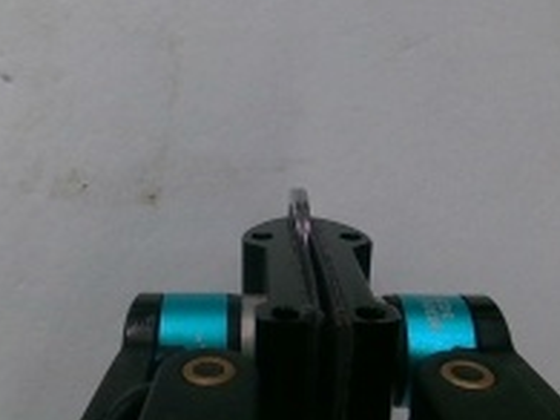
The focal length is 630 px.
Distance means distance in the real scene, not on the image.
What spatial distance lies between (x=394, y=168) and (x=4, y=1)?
10.0 cm

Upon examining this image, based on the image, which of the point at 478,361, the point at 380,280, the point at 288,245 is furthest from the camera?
the point at 380,280

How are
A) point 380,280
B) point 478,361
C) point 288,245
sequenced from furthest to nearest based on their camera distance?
point 380,280, point 288,245, point 478,361

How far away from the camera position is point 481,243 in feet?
0.430

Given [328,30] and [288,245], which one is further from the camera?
[328,30]

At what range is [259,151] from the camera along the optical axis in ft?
0.448

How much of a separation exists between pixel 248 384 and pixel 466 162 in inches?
3.39

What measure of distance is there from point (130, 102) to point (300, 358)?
0.083 m

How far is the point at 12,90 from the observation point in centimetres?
14.0

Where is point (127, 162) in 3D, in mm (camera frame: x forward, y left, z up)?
(135, 33, 10)

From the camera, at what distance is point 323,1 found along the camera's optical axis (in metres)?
0.149

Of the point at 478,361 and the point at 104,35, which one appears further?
the point at 104,35

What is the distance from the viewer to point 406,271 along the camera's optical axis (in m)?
0.129

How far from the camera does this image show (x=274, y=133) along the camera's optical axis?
138mm

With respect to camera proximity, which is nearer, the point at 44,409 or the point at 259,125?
the point at 44,409

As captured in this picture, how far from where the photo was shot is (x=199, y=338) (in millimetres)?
84

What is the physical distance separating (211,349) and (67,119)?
83 mm

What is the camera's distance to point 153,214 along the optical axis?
0.431 ft

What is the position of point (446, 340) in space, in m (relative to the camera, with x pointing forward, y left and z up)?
(0.082, -0.022, -0.017)

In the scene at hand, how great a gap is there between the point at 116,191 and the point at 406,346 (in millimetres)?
76

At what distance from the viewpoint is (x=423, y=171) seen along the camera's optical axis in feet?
0.446

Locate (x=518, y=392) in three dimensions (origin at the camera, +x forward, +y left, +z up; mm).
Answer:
(68, -26, -20)
